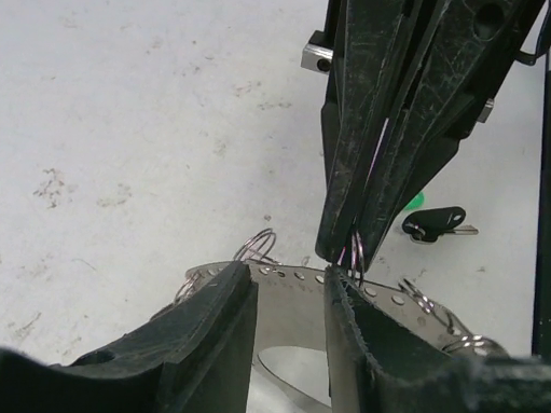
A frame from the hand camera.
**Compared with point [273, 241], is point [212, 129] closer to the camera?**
Nope.

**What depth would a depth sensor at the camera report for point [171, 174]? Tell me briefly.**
Estimated at 0.362m.

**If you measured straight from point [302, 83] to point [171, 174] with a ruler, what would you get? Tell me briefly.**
roughly 0.153m

